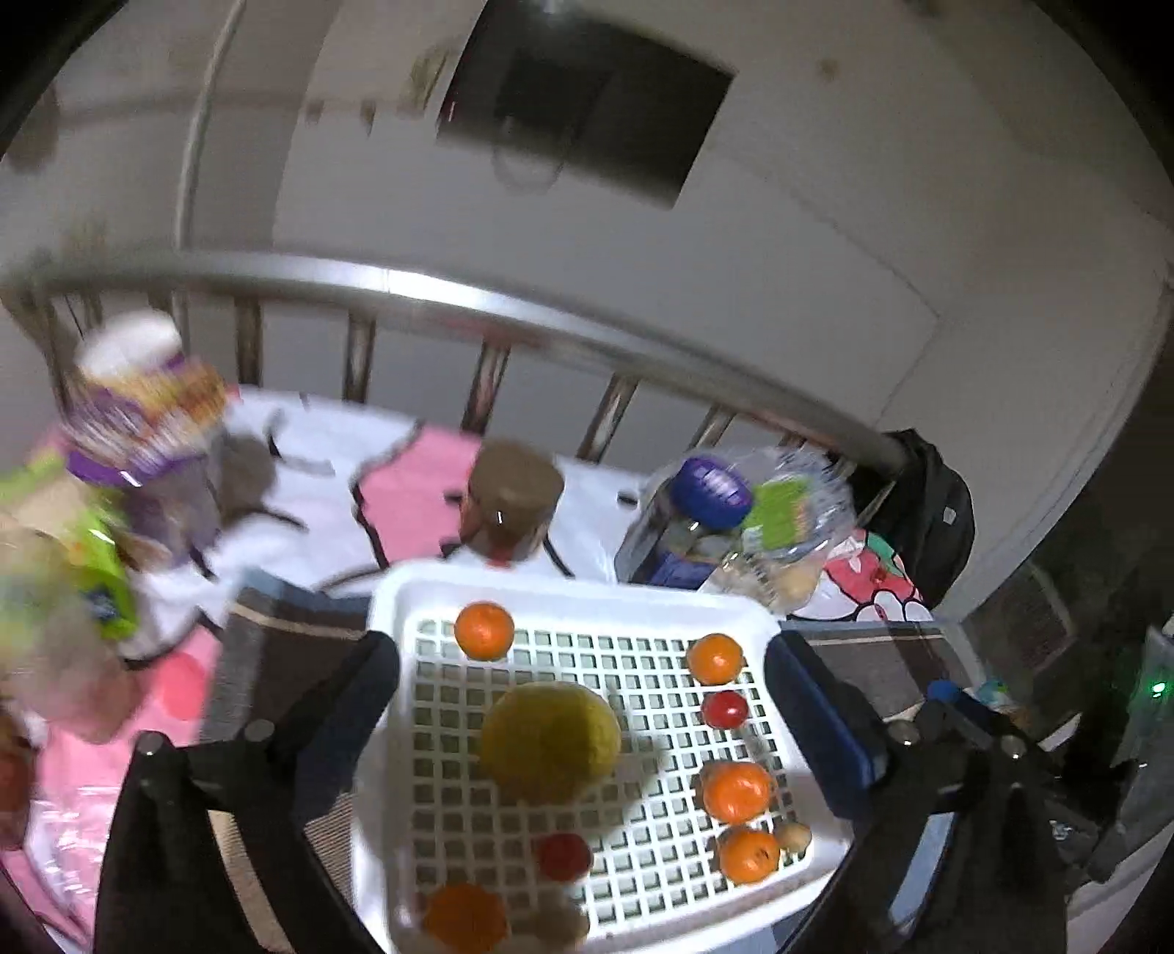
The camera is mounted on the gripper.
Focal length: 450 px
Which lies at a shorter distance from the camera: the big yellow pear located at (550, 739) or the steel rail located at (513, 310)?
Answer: The big yellow pear
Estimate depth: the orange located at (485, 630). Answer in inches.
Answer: 10.1 inches
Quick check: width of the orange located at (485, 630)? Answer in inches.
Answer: 1.5 inches
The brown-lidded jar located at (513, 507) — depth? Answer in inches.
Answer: 12.4 inches
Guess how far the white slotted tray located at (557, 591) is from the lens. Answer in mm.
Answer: 301 millimetres
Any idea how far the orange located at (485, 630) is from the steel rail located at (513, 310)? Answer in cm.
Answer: 29.8 centimetres
